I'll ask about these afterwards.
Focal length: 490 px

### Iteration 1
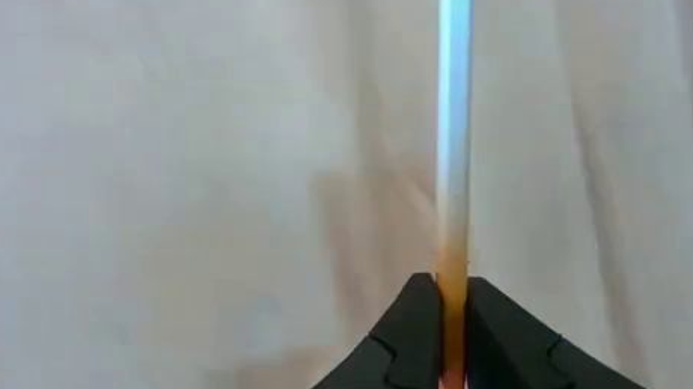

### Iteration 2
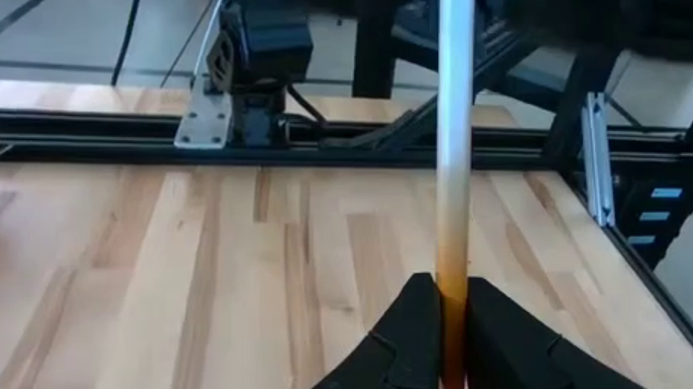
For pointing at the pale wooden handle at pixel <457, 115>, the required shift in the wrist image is up.
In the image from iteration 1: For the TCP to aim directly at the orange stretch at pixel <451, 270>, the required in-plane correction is 0.2 centimeters to the left and 1.4 centimeters up.
